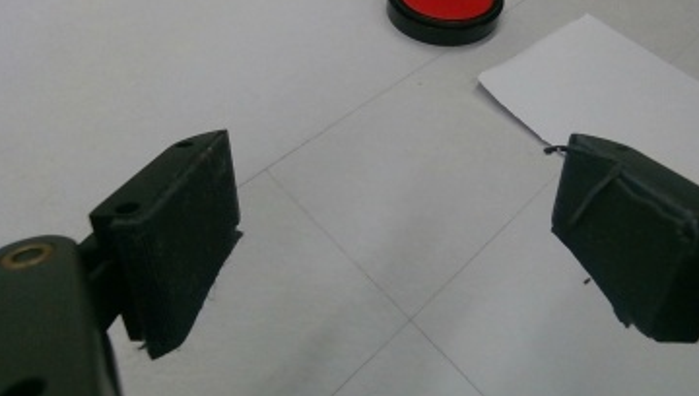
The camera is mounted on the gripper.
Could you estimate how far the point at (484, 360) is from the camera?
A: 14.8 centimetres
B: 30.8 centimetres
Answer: A: 14.8 centimetres
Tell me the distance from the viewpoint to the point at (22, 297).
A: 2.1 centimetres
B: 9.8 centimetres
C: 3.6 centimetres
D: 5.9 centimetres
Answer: D: 5.9 centimetres
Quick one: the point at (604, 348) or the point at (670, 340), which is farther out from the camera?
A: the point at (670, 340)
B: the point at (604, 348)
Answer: B: the point at (604, 348)
